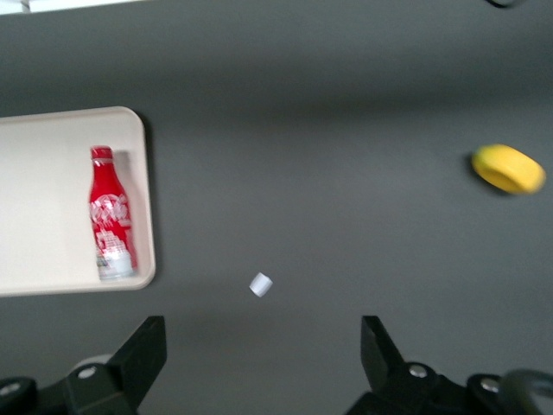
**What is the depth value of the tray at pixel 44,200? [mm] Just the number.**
517

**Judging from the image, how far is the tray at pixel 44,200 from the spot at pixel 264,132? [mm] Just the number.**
362

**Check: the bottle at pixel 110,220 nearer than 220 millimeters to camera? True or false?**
False.

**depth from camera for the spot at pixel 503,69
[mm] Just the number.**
470

